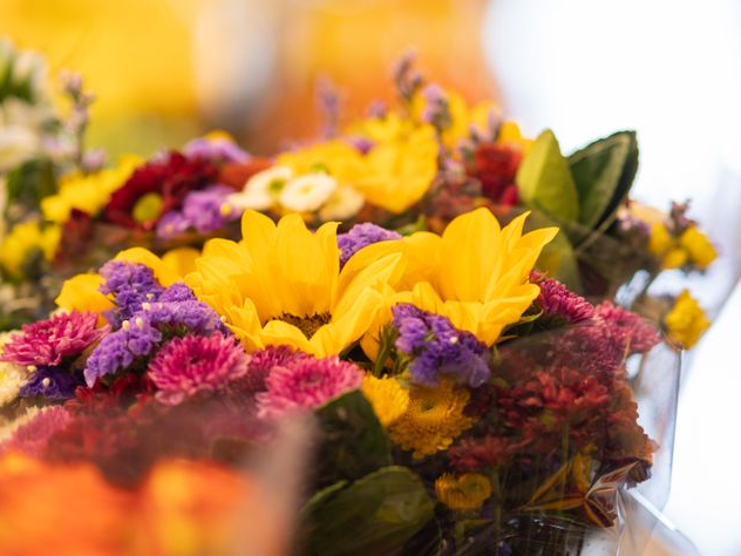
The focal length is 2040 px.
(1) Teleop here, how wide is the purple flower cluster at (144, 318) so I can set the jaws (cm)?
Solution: 5.1
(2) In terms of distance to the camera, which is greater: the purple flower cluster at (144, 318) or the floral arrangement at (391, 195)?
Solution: floral arrangement
